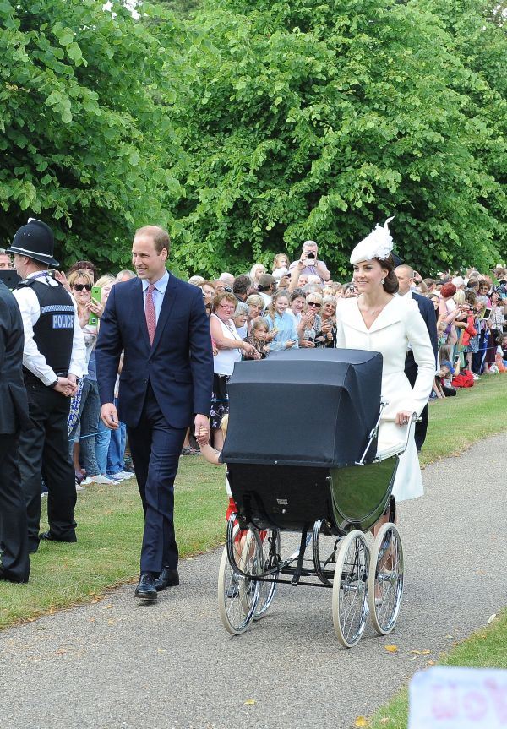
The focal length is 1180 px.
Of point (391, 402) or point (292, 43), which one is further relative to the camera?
point (292, 43)

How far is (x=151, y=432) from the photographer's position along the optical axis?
729cm

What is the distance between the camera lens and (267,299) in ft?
51.9

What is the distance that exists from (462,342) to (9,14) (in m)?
12.9

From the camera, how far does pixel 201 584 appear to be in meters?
7.46

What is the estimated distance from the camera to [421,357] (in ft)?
22.9

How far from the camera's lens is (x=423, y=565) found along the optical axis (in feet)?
26.7

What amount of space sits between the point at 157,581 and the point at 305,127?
67.0 feet

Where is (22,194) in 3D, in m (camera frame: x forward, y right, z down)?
(13.52, -2.64, -1.94)

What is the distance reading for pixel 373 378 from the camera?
628 cm

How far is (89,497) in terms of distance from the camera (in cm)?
1073

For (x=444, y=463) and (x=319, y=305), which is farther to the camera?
(x=319, y=305)

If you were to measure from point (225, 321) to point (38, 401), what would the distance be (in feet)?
15.5

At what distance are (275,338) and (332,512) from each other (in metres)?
9.19

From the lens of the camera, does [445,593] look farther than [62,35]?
No

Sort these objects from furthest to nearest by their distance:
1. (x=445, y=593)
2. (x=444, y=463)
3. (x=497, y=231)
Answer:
(x=497, y=231)
(x=444, y=463)
(x=445, y=593)

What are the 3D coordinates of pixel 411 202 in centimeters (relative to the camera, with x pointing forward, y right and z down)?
(2880, 386, -395)

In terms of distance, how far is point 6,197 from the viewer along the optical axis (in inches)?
530

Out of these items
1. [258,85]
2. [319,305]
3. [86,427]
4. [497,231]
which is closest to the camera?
[86,427]

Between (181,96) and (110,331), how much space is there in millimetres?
9882

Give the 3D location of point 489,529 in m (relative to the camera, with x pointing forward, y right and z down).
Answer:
(9.52, 1.90, 1.33)

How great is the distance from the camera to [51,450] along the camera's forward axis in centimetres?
859

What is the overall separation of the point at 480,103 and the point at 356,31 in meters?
11.9
